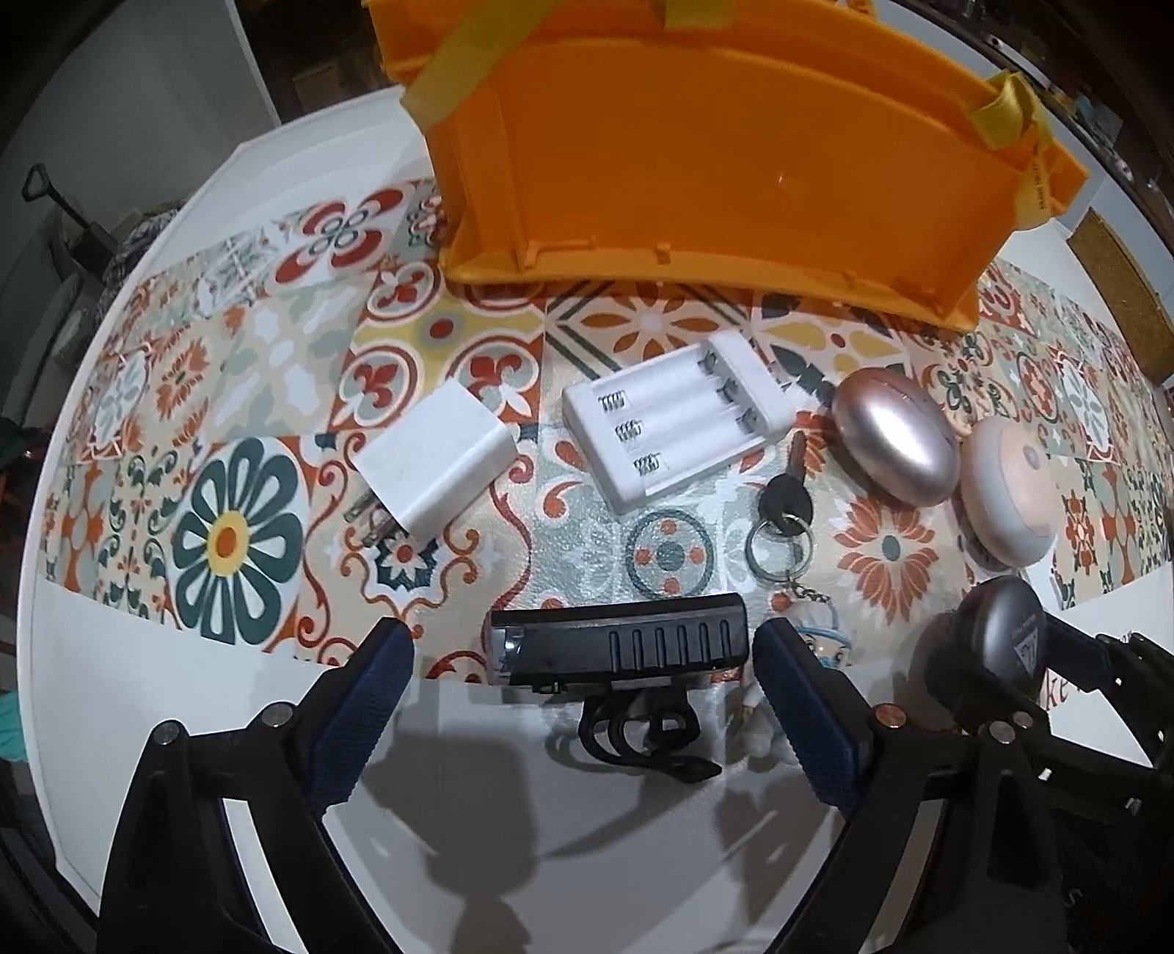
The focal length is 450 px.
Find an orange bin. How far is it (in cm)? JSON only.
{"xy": [734, 168], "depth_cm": 12.8}
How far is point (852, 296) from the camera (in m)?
0.171
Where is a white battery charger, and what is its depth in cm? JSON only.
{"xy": [674, 425], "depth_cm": 15.8}
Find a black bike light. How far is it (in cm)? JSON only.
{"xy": [620, 650], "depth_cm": 11.2}
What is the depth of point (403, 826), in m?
0.119
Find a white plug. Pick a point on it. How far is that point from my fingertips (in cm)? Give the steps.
Where the fingertips would meet: pixel (580, 617), depth: about 13.1 cm
White plug: pixel (432, 458), depth: about 13.8 cm
Forward = object depth - fingertip depth = 13.8 - 13.1 = 0.7 cm
Right of the fingertips: about -4.7 cm
Down from the fingertips: about -4.8 cm
Straight-line distance = sqrt(forward^2 + right^2 + down^2) = sqrt(0.7^2 + (-4.7)^2 + (-4.8)^2) = 6.8 cm
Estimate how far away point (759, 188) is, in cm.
13.6
